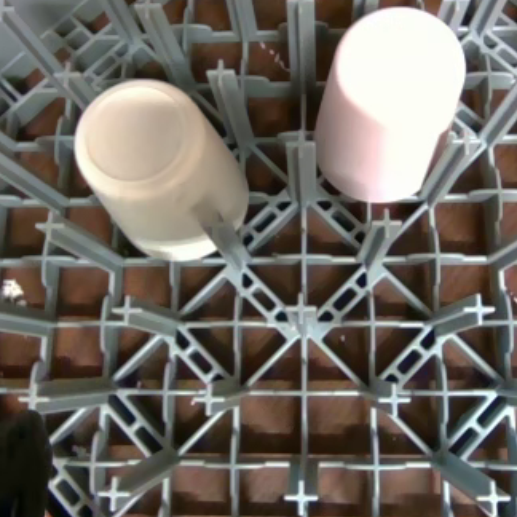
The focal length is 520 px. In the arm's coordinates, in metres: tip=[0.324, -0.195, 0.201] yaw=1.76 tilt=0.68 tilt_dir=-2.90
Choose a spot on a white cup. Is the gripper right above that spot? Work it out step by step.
White cup: pixel (157, 161)
Going straight down, the gripper lands at: (311, 414)
Gap right in the image ≈ -0.063 m
Gap up in the image ≈ 0.105 m
Image right, in the arm's axes = (cos(yaw), sin(yaw)) = (cos(1.76), sin(1.76)) = (-0.188, 0.982)
Image up, in the arm's axes = (-sin(yaw), cos(yaw)) = (-0.982, -0.188)
Move = gap right * image right + gap up * image up = -0.063 * (-0.188, 0.982) + 0.105 * (-0.982, -0.188) = (-0.091, -0.082) m
New position = tip + move = (0.324, -0.195) + (-0.091, -0.082) = (0.233, -0.277) m
Distance to move = sqrt((-0.091)^2 + (-0.082)^2) = 0.122 m
Lined up (within 0.02 m)? 0.122 >= 0.02, so no
